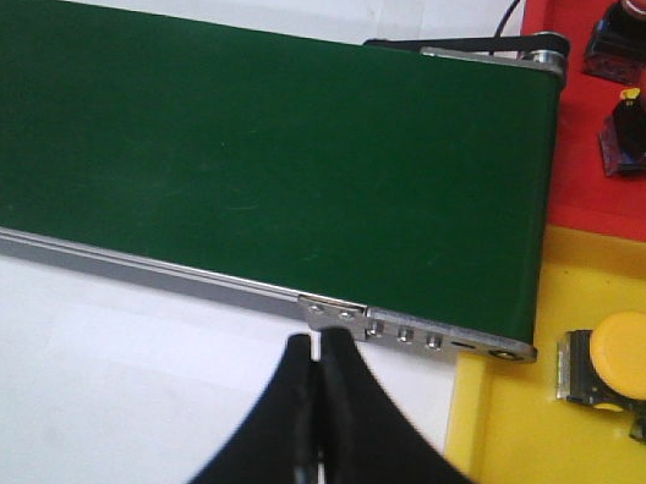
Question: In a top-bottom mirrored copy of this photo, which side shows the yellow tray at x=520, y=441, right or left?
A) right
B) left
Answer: A

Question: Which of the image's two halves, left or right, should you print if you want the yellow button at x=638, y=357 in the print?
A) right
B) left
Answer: A

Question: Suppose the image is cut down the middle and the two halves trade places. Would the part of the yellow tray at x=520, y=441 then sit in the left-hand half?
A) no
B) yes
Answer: B

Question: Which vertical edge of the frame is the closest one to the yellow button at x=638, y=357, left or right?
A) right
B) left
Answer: A

